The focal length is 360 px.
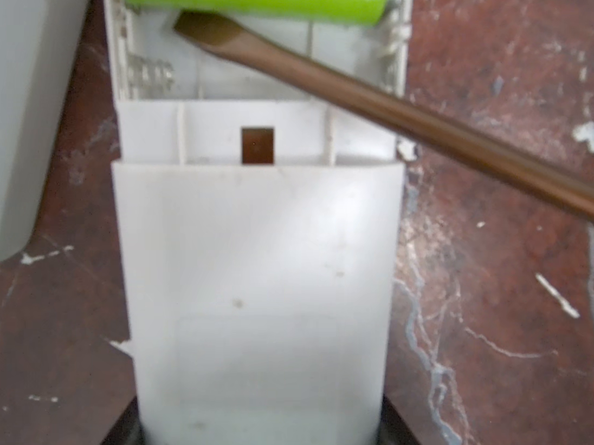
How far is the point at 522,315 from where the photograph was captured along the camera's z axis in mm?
97

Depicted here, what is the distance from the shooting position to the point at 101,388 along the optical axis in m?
0.093

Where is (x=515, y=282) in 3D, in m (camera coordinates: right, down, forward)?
(0.052, 0.013, 0.094)

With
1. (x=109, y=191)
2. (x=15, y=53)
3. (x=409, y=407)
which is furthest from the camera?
(x=409, y=407)

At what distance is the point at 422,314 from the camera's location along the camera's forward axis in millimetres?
95

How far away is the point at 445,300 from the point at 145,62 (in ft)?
0.276

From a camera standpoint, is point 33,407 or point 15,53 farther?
point 33,407

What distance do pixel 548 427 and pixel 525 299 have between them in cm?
3.6

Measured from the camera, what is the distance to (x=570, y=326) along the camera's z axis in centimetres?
9.8

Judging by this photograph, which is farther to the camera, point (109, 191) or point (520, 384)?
point (520, 384)

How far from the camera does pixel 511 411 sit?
0.103 m

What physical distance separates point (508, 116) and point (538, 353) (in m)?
0.057

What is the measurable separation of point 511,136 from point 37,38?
0.097 m

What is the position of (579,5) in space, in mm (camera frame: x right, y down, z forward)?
(58, -42, 80)

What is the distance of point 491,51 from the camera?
8.0 centimetres

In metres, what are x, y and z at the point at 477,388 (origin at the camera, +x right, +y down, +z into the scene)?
(0.046, 0.040, 0.101)

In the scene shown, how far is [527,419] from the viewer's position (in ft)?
0.343

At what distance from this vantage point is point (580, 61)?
0.271ft

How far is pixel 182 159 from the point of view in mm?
63

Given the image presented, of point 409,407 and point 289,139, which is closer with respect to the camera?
point 289,139

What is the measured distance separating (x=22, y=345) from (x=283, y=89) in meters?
0.089

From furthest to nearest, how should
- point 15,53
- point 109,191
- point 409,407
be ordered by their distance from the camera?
point 409,407 > point 109,191 > point 15,53

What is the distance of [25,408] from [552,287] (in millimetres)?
139
